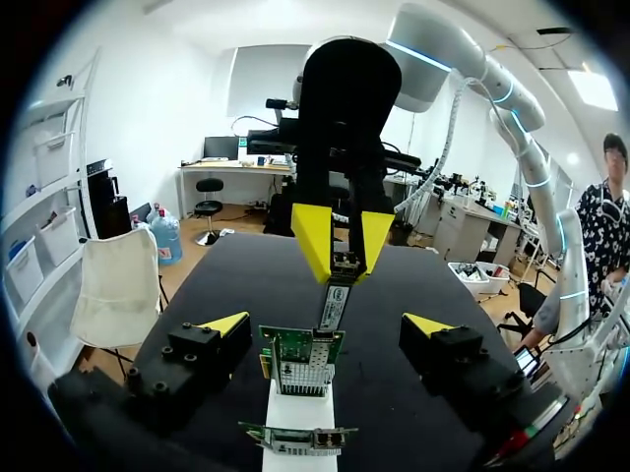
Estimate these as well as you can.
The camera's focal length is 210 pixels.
Input: Say which is more distant from the camera: pixel (244, 106) or pixel (338, 385).
Output: Pixel (244, 106) is further.
Input: Camera-to-pixel (414, 236) range?
Output: 2.50 metres, roughly.
Input: Which object lies further away from the lens, pixel (283, 328) or pixel (423, 145)?
Output: The more distant is pixel (423, 145).
Input: What's the 3D distance pixel (287, 123) to pixel (244, 106)?
Output: They're about 3.09 metres apart.
Input: depth from camera for pixel (287, 123)
Output: Around 0.14 metres.
Input: How long would a straight line from pixel (338, 385) to pixel (414, 236) be?
Output: That's roughly 2.56 metres.
Input: How far is pixel (440, 113) from me, looking through this camera?
Output: Approximately 2.28 metres.
Input: Quick check: how far is pixel (283, 328) from pixel (440, 113)?
Output: About 3.37 metres, straight-line.
